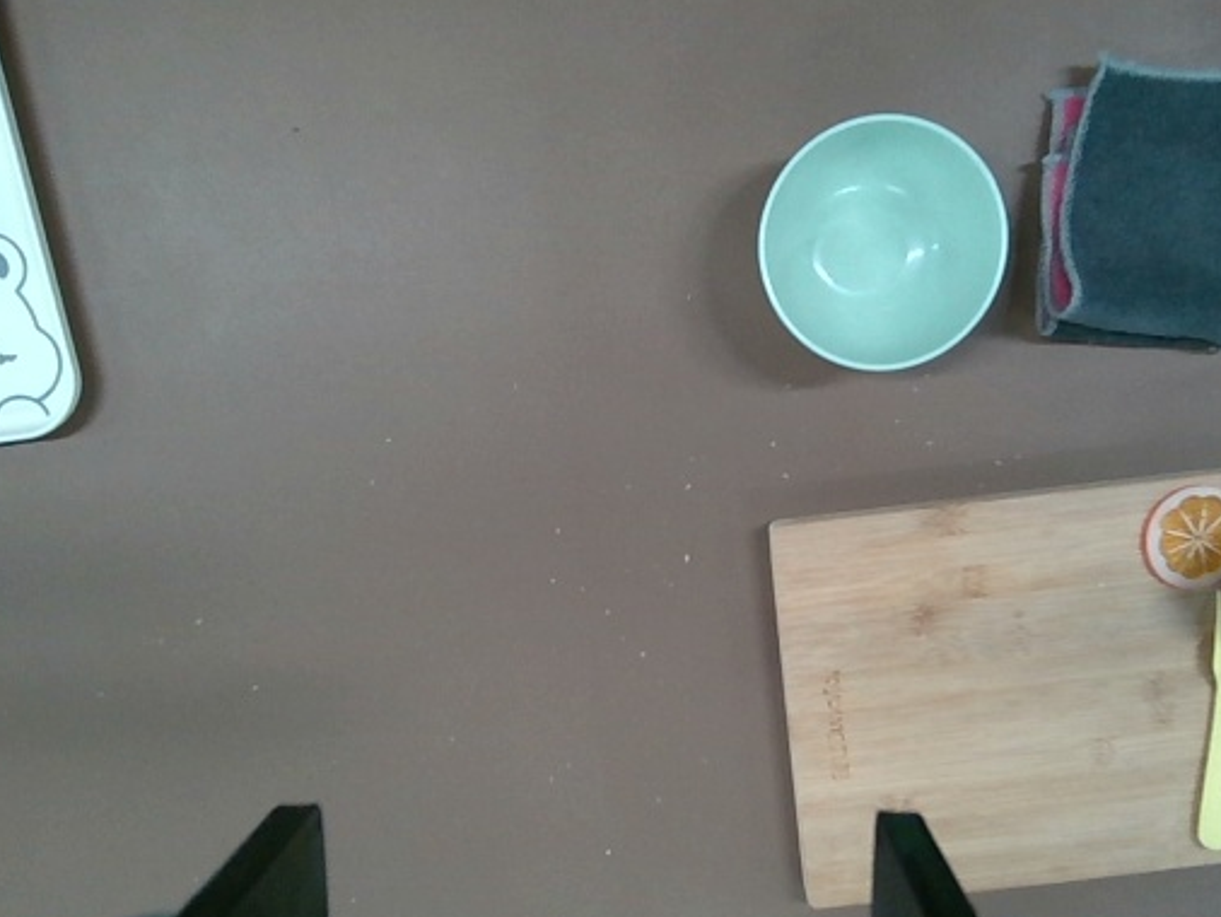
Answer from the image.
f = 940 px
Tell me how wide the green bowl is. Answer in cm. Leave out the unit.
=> 11.8
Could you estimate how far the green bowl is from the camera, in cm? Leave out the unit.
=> 47.6
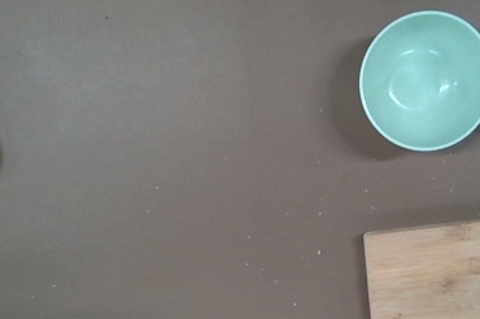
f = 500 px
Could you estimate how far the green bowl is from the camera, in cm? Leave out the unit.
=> 47.2
